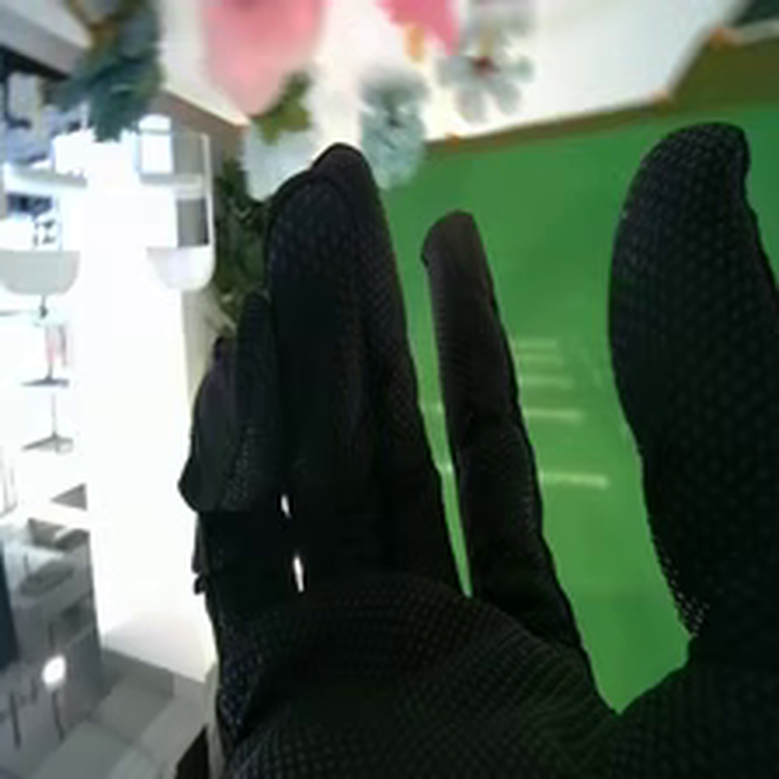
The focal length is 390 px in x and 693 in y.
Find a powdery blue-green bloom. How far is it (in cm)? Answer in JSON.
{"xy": [394, 126], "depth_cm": 24.9}
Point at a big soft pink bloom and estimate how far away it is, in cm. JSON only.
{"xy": [262, 43], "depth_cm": 13.0}
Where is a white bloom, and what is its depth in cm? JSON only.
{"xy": [279, 161], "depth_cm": 22.0}
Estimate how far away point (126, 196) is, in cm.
246.5
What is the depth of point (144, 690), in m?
2.90
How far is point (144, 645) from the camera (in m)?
2.79
